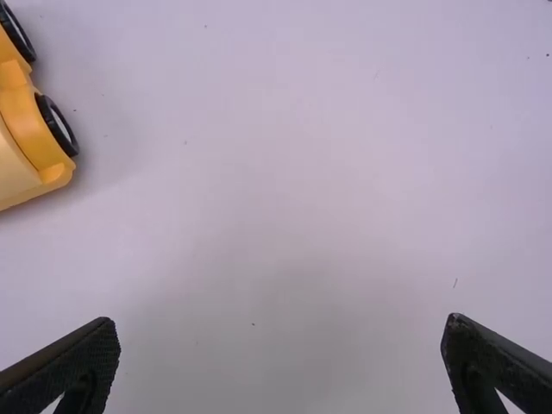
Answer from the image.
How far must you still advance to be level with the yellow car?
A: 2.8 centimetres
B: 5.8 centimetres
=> B: 5.8 centimetres
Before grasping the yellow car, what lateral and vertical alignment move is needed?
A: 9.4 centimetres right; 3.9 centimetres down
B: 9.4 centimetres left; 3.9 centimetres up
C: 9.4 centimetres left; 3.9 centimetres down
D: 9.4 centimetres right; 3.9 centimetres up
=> B: 9.4 centimetres left; 3.9 centimetres up
